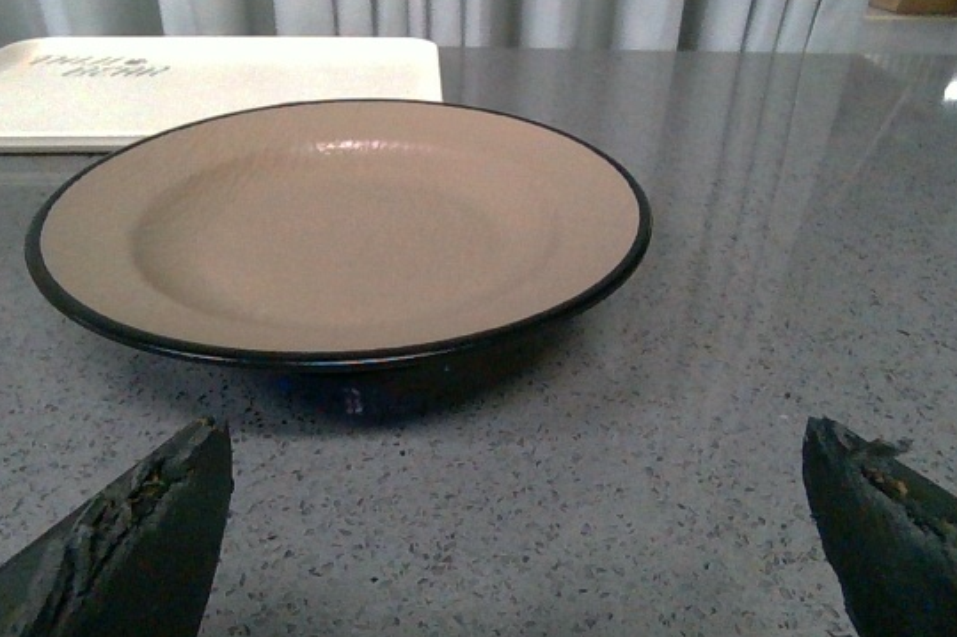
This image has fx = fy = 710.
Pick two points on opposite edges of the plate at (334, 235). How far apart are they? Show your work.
Actual size ≈ 20.5 cm
Opposite edges: (26, 250), (649, 221)
Apparent size = √((649 - 26)² + (250 - 221)²) = 624 px
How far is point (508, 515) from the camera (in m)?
0.195
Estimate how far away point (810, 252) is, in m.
0.333
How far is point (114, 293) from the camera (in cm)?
21.3
